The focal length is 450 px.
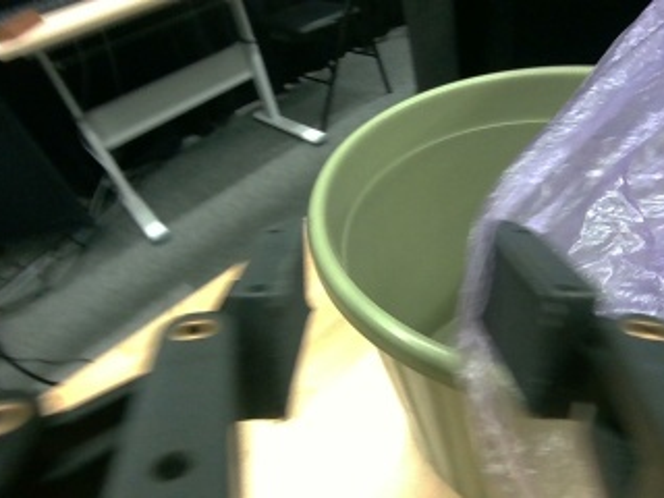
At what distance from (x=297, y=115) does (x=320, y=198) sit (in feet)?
6.96

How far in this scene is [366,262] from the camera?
258mm

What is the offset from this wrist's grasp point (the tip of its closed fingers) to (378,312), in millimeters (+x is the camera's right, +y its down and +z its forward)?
(0, 15, 45)

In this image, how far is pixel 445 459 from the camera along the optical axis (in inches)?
9.71

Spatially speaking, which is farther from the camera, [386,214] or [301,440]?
[301,440]

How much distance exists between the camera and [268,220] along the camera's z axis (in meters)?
1.66

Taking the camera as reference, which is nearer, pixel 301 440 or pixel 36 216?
pixel 301 440

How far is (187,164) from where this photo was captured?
2081 millimetres

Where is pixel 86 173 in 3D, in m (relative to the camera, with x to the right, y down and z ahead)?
(-0.989, -0.306, 1.873)

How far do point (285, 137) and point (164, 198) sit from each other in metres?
0.59

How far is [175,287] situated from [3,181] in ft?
2.12

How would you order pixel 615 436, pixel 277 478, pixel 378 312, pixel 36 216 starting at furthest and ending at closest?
pixel 36 216 → pixel 277 478 → pixel 378 312 → pixel 615 436

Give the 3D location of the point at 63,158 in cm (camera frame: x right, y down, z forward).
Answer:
(-103.3, -34.9, 179.3)

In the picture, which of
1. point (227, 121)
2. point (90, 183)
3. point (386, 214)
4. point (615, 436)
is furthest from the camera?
point (227, 121)

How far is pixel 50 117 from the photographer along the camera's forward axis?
5.569 feet

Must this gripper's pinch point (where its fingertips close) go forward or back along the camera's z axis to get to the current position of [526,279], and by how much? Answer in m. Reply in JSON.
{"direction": "back", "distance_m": 0.034}

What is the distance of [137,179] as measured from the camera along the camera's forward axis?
6.776ft

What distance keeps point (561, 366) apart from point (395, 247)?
8.43 inches

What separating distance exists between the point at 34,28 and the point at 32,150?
369mm

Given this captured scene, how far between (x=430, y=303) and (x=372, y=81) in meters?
2.23

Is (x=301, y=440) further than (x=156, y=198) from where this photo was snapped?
No

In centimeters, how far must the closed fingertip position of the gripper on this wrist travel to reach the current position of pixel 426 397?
10.4

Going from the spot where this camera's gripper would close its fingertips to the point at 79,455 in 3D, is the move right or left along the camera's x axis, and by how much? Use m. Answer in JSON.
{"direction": "left", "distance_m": 0.053}

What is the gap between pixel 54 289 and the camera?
162.1 centimetres

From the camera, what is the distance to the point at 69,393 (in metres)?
0.42

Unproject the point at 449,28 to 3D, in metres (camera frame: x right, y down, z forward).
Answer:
(0.384, -0.722, 1.444)

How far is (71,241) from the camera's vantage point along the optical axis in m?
1.80
